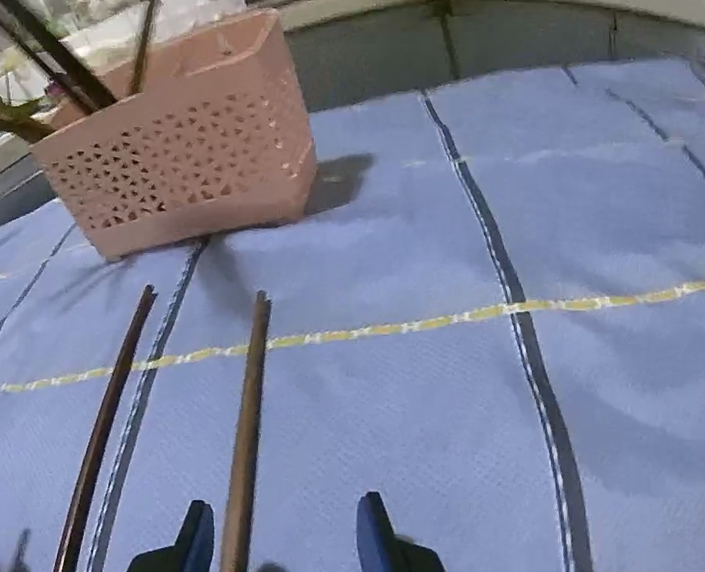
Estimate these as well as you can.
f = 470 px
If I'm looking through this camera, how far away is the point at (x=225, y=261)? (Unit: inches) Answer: 10.1 inches, roughly.
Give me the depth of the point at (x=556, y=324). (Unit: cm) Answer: About 17.1 centimeters.
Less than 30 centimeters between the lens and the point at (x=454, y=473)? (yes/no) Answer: Yes.
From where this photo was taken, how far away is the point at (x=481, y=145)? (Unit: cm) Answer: Roughly 31.0 centimeters.
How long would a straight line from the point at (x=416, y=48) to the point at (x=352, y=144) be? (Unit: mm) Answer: Around 595 millimeters, point to point.
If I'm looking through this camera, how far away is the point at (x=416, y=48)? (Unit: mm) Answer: The depth is 822 millimeters.
